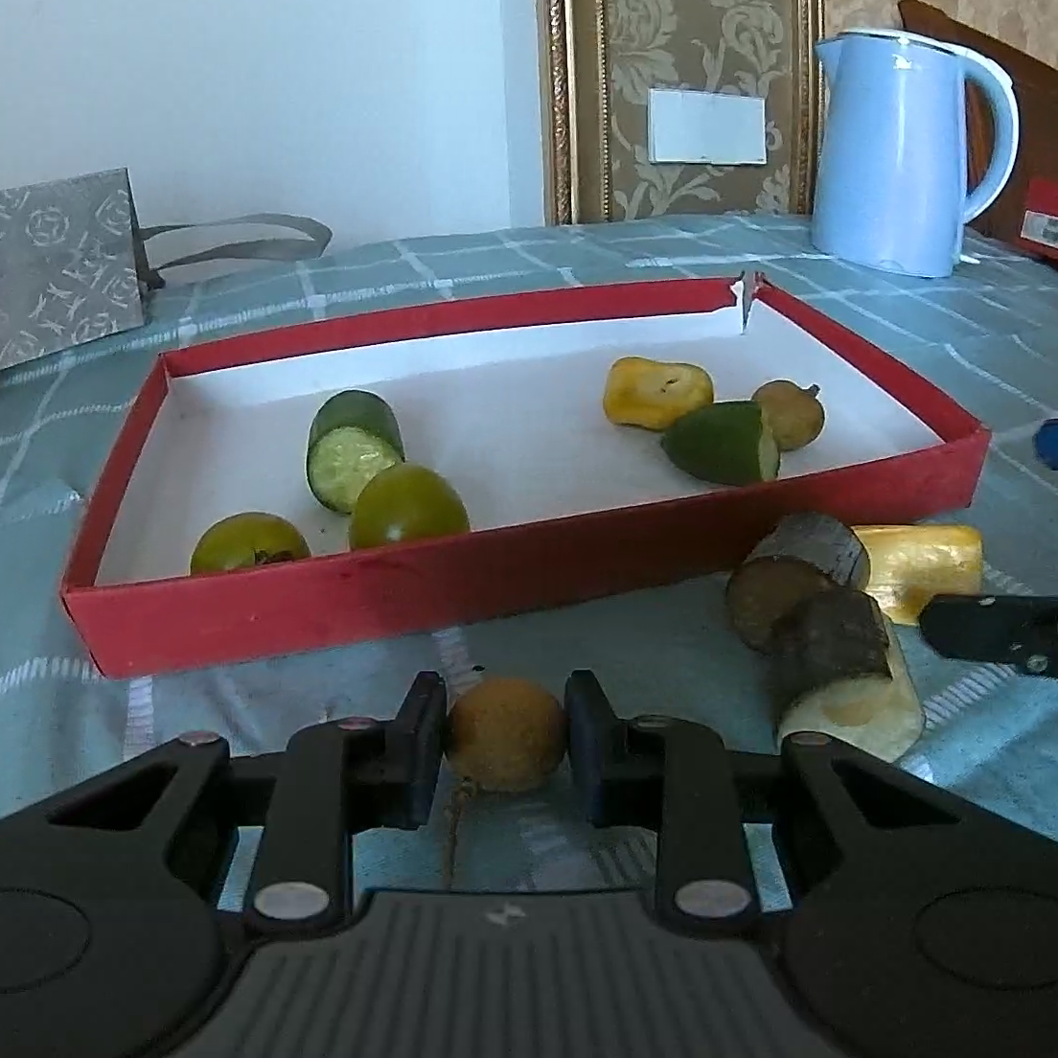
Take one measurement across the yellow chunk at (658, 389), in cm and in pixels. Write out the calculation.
Physical span: about 2.8 cm
Endpoints: (653, 431), (663, 362)
Span in the image = sqrt((663 - 653)^2 + (431 - 362)^2) = 70 px
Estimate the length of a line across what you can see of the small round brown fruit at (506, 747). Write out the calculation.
Physical span: about 2.3 cm
Endpoints: (505, 791), (510, 677)
Span in the image = sqrt((510 - 505)^2 + (791 - 677)^2) = 114 px
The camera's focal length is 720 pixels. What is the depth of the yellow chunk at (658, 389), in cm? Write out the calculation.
Depth = focal length * physical span / span in the image = 720 * 2.8 / 70 = 28.8 cm
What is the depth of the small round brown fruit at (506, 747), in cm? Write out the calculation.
Depth = focal length * physical span / span in the image = 720 * 2.3 / 114 = 14.5 cm
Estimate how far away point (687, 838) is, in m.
0.071
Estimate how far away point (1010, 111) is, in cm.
46.5
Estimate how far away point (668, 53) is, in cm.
68.1
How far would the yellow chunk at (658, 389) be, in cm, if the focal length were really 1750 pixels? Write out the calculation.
Depth = focal length * physical span / span in the image = 1750 * 2.8 / 70 = 70.0 cm
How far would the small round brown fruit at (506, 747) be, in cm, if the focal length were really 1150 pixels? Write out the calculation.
Depth = focal length * physical span / span in the image = 1150 * 2.3 / 114 = 23.2 cm
